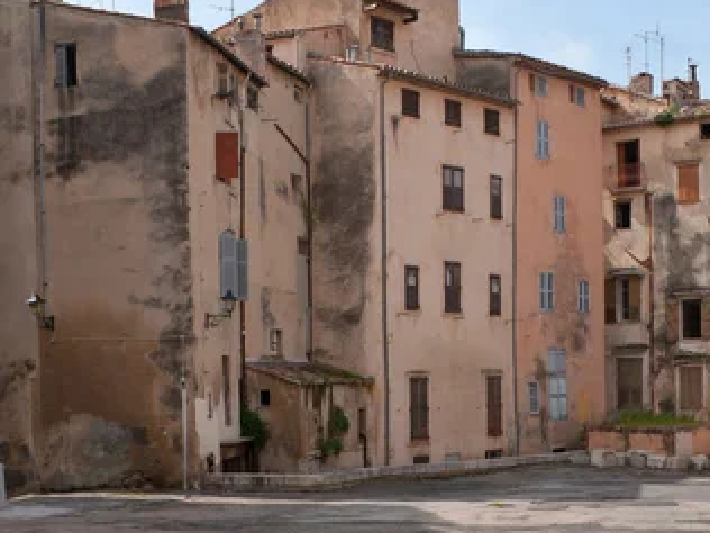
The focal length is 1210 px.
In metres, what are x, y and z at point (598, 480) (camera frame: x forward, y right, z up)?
(36.22, 7.39, -6.47)

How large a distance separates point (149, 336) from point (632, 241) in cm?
2751

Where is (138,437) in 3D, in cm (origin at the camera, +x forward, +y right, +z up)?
(3160, -563, -444)

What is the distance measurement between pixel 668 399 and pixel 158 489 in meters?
27.0

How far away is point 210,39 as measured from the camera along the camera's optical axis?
33.0 metres

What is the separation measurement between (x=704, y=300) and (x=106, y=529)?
34.3 meters

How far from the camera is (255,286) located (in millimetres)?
37093

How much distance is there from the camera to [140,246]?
105ft

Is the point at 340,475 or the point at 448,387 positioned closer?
the point at 340,475

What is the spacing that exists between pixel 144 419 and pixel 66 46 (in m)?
10.2

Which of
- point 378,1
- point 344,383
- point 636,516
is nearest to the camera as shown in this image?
point 636,516

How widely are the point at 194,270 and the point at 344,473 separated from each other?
7.09 meters

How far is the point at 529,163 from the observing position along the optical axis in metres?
46.7

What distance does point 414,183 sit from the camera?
4241 cm

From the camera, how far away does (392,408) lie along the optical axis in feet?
134

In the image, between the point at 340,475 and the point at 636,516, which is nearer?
the point at 636,516

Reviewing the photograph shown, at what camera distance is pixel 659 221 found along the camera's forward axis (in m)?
52.2

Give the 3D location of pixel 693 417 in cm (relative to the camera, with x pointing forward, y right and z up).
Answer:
(4951, 1402, -624)

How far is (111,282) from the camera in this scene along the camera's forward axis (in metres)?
32.1

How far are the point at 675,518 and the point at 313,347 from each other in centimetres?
1873

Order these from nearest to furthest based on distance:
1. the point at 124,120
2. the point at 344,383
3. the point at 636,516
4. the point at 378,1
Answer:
1. the point at 636,516
2. the point at 124,120
3. the point at 344,383
4. the point at 378,1

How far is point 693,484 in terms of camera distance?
34565 millimetres

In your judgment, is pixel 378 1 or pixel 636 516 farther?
pixel 378 1
